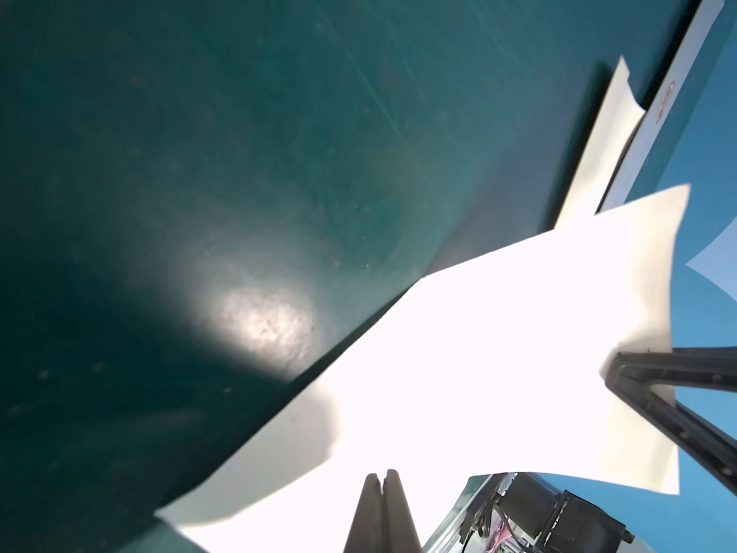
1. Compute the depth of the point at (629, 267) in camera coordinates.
5.1 inches
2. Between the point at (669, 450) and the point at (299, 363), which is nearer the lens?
the point at (299, 363)
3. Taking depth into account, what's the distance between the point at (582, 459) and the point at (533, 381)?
2.0 inches
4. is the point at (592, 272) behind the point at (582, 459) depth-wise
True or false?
false
